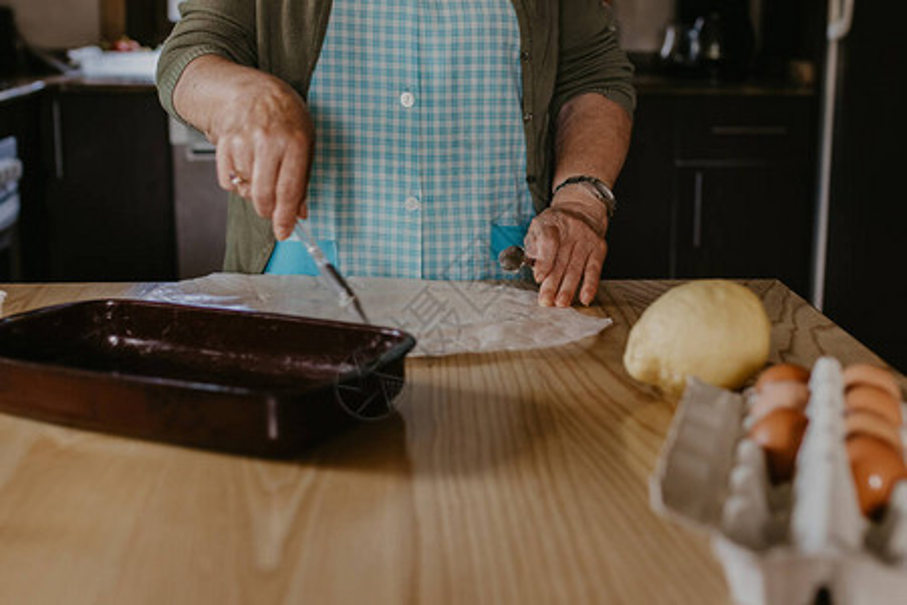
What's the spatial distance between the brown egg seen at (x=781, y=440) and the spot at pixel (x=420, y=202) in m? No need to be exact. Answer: ~0.8 m
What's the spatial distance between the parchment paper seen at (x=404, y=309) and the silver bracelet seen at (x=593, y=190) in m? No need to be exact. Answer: ~0.3 m
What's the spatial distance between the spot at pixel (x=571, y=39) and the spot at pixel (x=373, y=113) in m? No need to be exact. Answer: ~0.3 m
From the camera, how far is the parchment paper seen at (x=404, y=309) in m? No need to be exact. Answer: ~1.7 m
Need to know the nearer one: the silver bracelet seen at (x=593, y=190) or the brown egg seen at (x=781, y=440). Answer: the brown egg
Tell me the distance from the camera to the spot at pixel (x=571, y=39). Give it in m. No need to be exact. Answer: ~2.1 m
